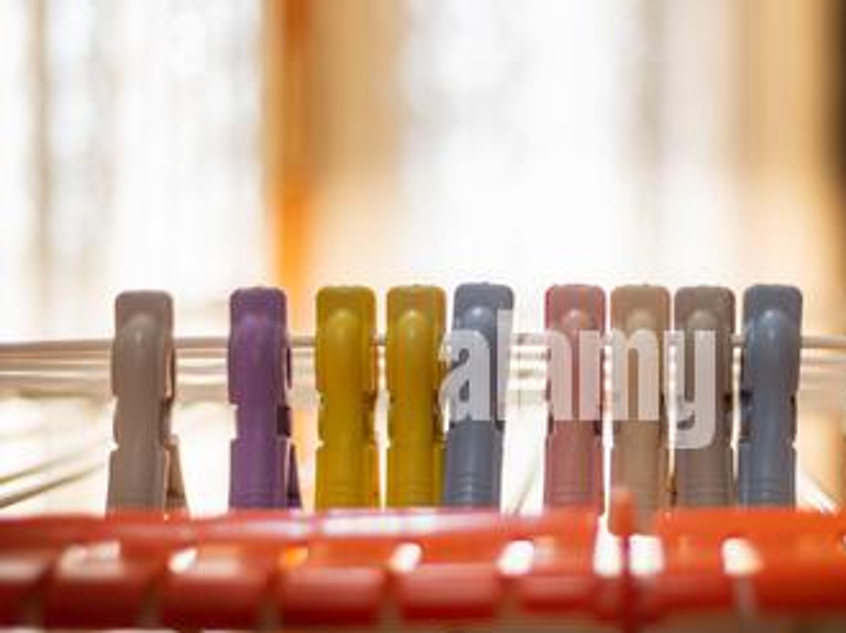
Input: What's the depth to the yellow clothespin at [347, 398]? Reply in plain English.
Output: The yellow clothespin at [347, 398] lies at roughly 443 mm from the camera.
Input: Camera-to-purple clothespin at [260, 403] range? Reply in plain English.
Output: The camera is separated from the purple clothespin at [260, 403] by 441 mm.
Input: Which is the more distant of pixel [593, 557] and the clothespin at [639, 398]? Reply in plain English.
Output: Comparing the clothespin at [639, 398] and pixel [593, 557], the more distant object is the clothespin at [639, 398].
Input: The blue-grey clothespin at [478, 395] is less than 1000 mm from camera, true? (yes/no)
Output: yes
Input: Distance, the clothespin at [639, 398] to the purple clothespin at [260, 403]? Reply in plain English.
Output: The distance from the clothespin at [639, 398] to the purple clothespin at [260, 403] is 93 mm.
Input: is pixel [539, 585] nearer to camera compared to pixel [360, 385]
(yes/no)
Output: yes
